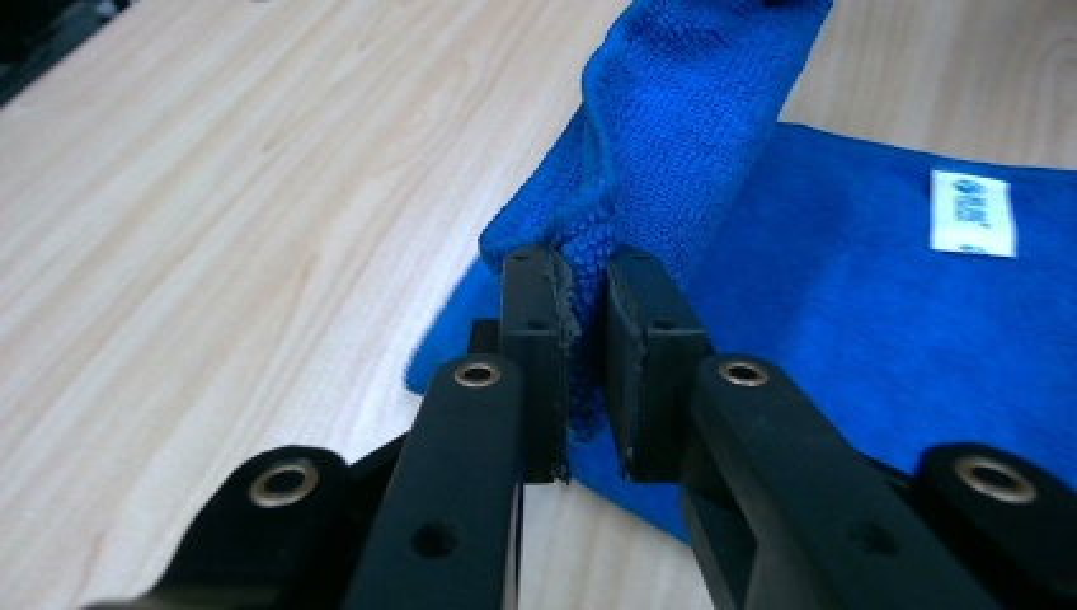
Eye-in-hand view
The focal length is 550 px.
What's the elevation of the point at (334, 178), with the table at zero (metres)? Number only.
0.000
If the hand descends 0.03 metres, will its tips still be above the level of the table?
yes
